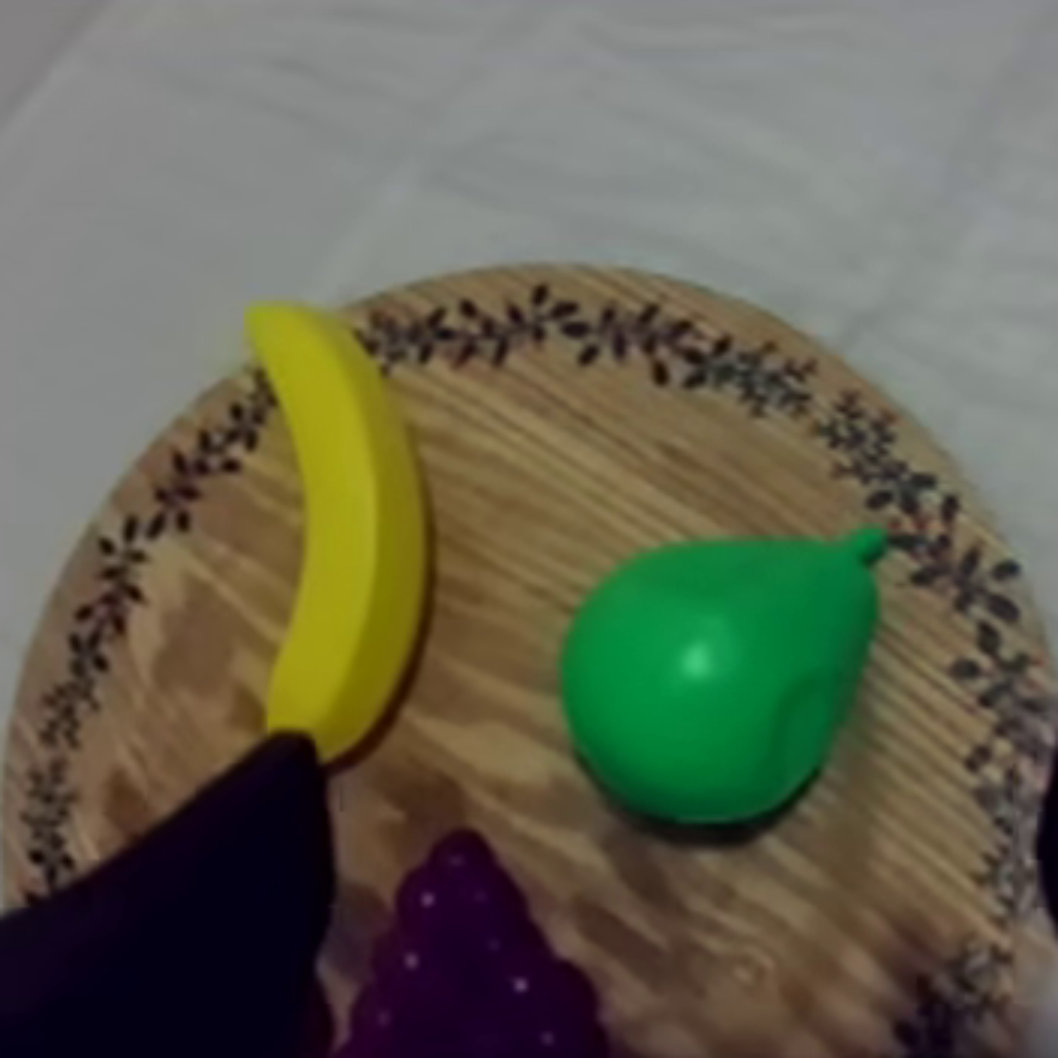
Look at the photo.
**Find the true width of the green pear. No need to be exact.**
7 cm

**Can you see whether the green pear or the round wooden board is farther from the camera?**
the round wooden board

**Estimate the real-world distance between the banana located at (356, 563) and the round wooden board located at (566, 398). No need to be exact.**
9 cm

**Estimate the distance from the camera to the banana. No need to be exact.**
31 cm

